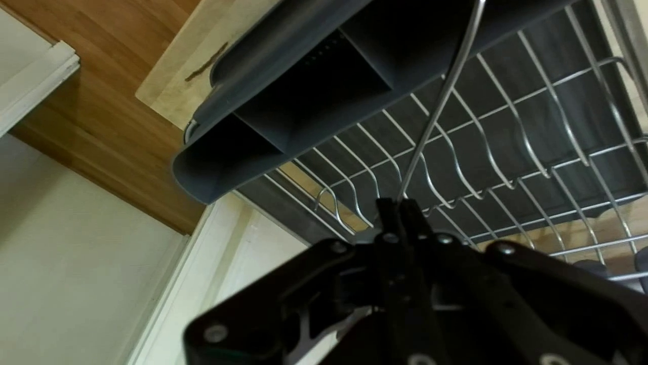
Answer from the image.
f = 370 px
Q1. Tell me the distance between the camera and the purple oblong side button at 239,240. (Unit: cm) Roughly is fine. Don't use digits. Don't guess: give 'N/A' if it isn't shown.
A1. N/A

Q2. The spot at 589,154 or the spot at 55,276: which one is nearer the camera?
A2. the spot at 589,154

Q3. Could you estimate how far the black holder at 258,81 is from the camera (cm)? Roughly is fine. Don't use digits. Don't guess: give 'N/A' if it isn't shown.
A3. twenty-two centimetres

